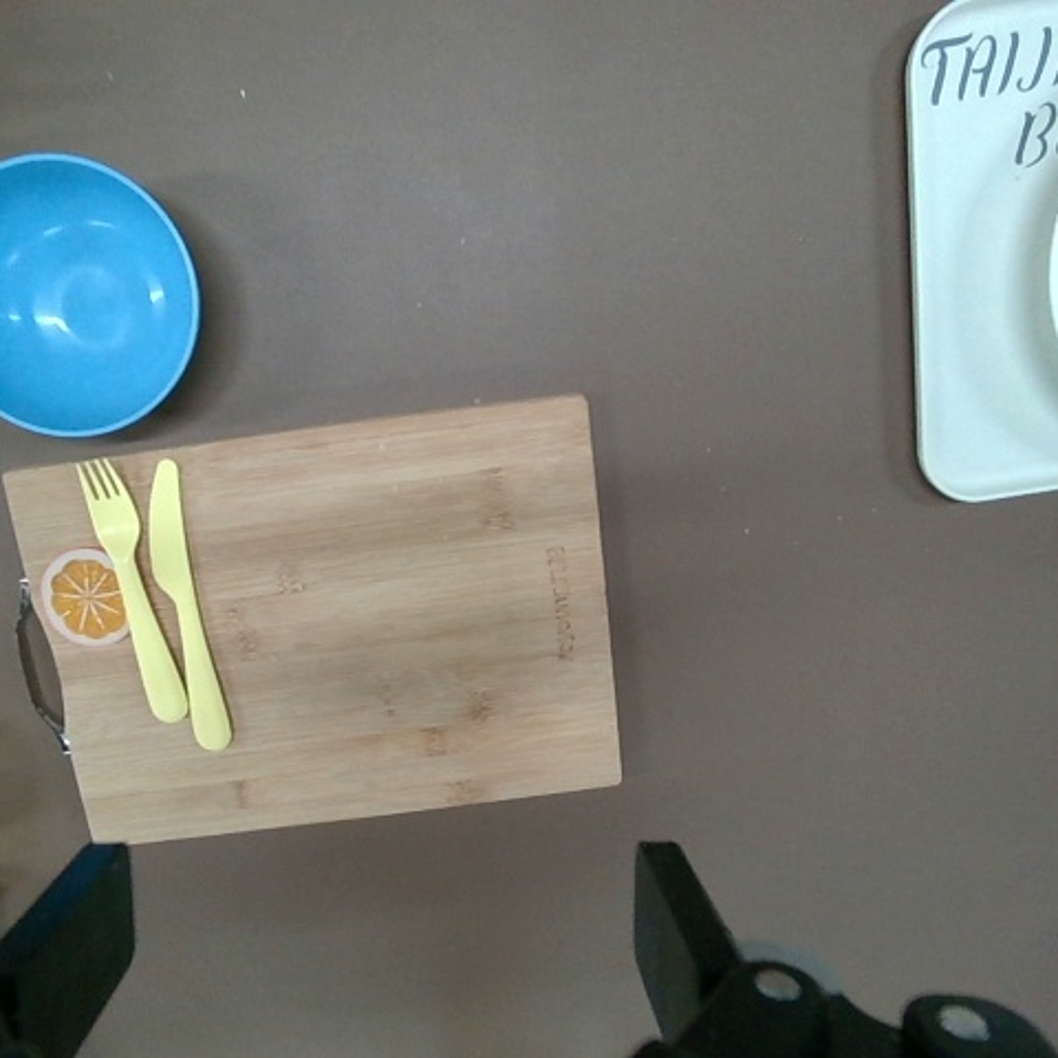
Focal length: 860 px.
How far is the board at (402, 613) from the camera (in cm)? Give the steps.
Actual span ≈ 32.1 cm
Opposite edges: (56, 658), (604, 588)
Span in pixels = √((604 − 56)² + (658 − 588)²) = 552 px
Depth = focal length × actual span ÷ span in pixels = 860 × 32.1 ÷ 552 = 50.0 cm
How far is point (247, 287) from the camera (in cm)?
46.4
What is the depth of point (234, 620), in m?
0.495
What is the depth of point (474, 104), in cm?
44.5
